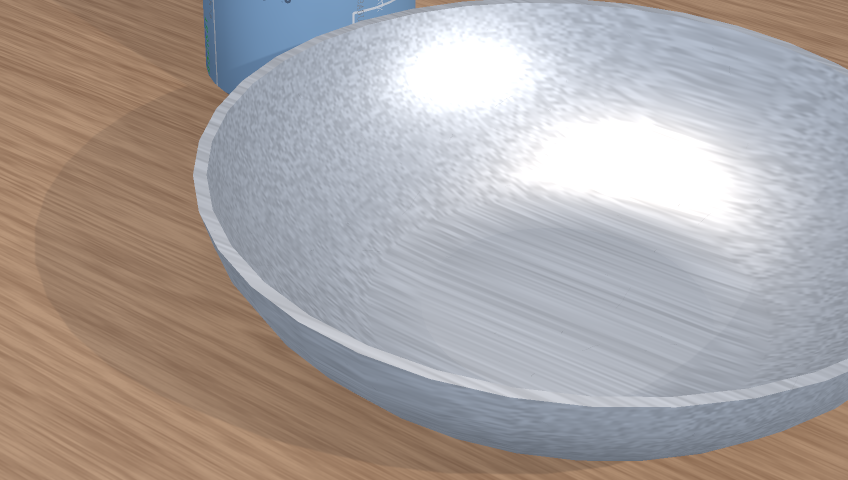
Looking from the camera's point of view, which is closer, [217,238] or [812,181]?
[217,238]

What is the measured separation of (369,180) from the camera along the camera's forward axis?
41.2cm

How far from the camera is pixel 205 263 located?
40.4 cm

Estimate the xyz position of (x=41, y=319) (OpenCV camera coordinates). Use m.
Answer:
(-0.092, 0.019, 0.382)

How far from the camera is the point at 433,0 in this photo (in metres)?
0.539

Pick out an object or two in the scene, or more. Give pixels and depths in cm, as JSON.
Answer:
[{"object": "bowl", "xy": [547, 223], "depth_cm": 41.6}]

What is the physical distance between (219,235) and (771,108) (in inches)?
6.41

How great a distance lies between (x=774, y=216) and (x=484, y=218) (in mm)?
75

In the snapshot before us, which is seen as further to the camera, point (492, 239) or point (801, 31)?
point (801, 31)

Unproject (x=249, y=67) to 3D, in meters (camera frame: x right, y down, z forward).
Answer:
(-0.050, -0.050, 0.456)

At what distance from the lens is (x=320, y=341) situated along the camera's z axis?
0.308 m

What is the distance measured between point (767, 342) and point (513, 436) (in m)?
0.097

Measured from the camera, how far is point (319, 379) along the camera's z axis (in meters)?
0.366

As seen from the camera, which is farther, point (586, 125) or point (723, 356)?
point (586, 125)

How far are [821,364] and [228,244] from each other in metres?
0.134

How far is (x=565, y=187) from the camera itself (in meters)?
0.427

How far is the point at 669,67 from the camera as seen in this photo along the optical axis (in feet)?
1.417

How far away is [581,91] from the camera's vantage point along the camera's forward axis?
43.6 cm
